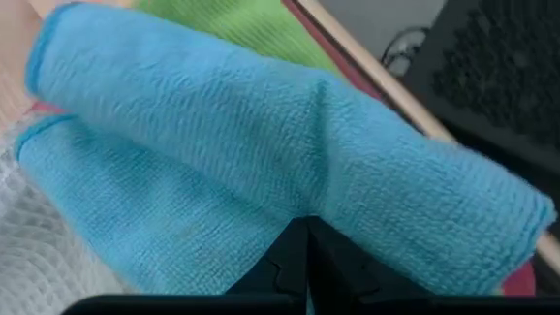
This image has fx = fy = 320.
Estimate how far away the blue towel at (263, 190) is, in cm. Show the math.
True size ~ 16.3 cm
Edges: (42, 120), (512, 270)
Size in the image = sqrt((512 - 42)**2 + (270 - 120)**2) = 493 px
Depth = focal length * true size / size in the image = 320 * 16.3 / 493 = 10.6 cm
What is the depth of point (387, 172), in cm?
8.5
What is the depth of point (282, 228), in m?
0.104
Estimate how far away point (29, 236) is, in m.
0.135
